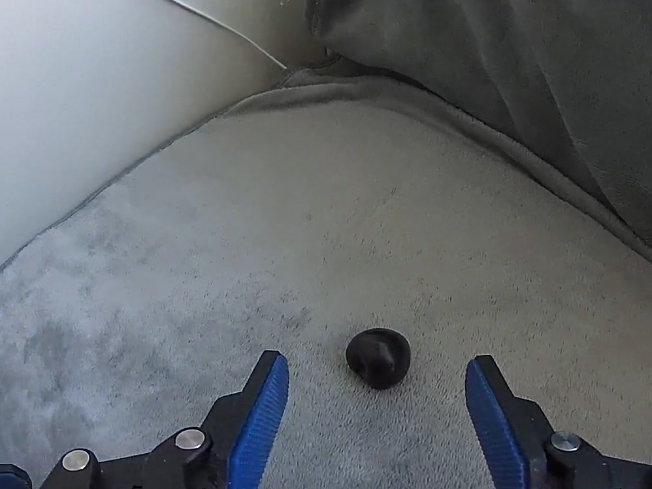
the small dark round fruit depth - 148 millimeters
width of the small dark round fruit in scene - 25 millimeters
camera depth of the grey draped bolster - 129 millimeters
